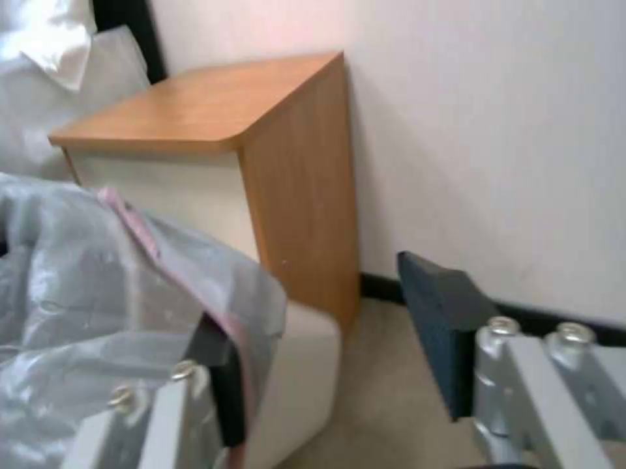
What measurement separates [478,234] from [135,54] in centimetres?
79.9

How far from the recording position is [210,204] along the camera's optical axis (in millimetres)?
414

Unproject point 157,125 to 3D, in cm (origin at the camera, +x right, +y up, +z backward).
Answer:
(-21.1, 11.3, -42.4)

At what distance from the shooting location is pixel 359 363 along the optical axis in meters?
0.689

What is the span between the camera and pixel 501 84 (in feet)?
1.624

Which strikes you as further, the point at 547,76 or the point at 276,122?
the point at 547,76

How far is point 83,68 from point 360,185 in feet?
1.851

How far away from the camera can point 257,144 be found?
0.373 meters

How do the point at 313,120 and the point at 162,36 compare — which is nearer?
the point at 313,120

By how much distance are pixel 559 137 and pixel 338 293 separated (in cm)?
42.5

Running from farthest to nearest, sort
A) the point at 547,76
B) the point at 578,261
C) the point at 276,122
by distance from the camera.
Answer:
1. the point at 578,261
2. the point at 547,76
3. the point at 276,122

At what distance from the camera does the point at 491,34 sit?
474mm

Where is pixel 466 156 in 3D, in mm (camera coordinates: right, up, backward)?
(272, 108, -565)

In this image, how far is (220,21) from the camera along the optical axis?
0.668 meters

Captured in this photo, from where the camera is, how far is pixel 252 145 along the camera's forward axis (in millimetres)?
366

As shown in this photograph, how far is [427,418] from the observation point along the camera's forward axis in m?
0.592

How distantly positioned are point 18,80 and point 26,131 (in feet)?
0.214
